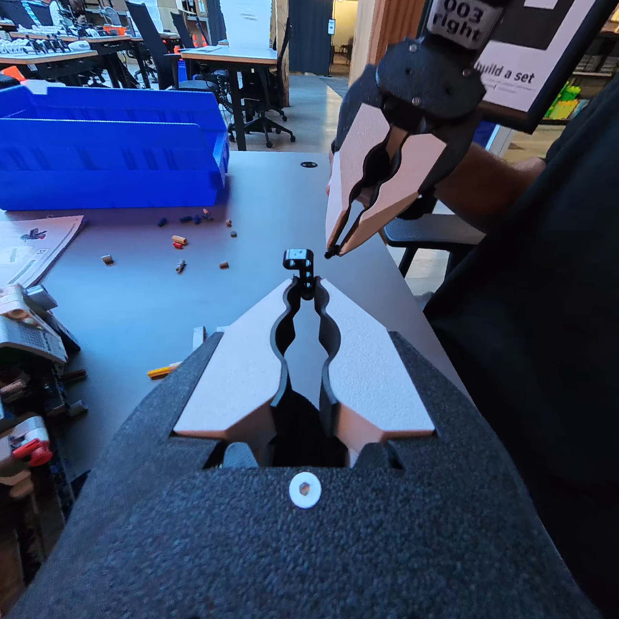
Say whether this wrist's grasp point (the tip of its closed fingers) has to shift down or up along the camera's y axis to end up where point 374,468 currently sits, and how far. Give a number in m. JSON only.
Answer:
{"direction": "down", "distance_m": 0.049}

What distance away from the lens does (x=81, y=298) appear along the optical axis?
0.793 feet

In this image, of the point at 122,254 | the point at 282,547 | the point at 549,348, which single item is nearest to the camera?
the point at 282,547

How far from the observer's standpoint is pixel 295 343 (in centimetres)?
22.0

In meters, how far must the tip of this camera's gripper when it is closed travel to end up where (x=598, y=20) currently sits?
0.538

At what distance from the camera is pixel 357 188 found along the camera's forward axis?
17.2 cm

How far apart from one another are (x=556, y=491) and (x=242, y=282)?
0.988ft

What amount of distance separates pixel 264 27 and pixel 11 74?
244.4 centimetres

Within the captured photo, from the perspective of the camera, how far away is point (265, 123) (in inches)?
115.91

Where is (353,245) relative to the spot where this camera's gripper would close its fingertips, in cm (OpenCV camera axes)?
(2.9, -2.7, 1.6)

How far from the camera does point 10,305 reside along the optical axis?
149 millimetres

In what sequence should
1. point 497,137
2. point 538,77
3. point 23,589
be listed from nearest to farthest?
point 23,589 < point 538,77 < point 497,137

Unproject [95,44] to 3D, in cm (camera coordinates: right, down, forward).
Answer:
(-227.6, -281.0, 275.9)

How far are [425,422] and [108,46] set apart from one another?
15.527 feet

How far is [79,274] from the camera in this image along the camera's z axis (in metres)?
0.263

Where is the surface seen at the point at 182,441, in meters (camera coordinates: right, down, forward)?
(-0.030, 0.031, 0.062)

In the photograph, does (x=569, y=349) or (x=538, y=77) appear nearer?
(x=569, y=349)

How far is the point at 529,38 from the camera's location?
0.373 m

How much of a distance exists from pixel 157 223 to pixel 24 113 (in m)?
0.295

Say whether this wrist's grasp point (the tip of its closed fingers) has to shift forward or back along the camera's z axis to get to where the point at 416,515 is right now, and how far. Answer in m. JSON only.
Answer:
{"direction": "back", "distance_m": 0.106}

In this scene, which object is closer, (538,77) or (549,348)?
(549,348)

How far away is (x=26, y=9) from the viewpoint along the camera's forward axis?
8.970 ft

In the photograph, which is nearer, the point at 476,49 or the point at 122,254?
the point at 476,49

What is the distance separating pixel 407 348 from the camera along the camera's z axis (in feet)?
0.294

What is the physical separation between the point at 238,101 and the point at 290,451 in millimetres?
2974

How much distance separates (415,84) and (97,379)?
30.2 cm

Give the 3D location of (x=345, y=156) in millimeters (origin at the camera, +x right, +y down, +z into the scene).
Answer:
(24, -100, 170)
